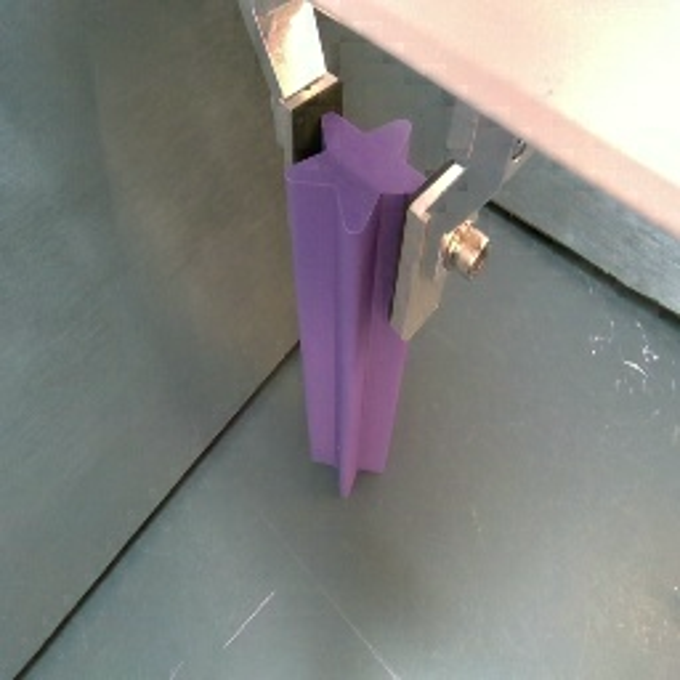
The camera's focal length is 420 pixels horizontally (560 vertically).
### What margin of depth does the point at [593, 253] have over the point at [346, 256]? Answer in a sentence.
The distance from the camera to the point at [593, 253] exceeds that to the point at [346, 256] by 17.2 cm.

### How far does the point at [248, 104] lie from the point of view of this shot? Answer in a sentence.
Looking through the camera, the point at [248, 104] is about 25.0 cm away.

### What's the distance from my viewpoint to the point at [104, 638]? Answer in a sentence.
The point at [104, 638] has a depth from the camera of 20.3 cm.

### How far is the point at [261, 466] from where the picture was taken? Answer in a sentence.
Along the camera's viewing axis, the point at [261, 466] is 24.2 cm out.

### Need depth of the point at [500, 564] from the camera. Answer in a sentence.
The point at [500, 564] has a depth from the camera of 21.5 cm.

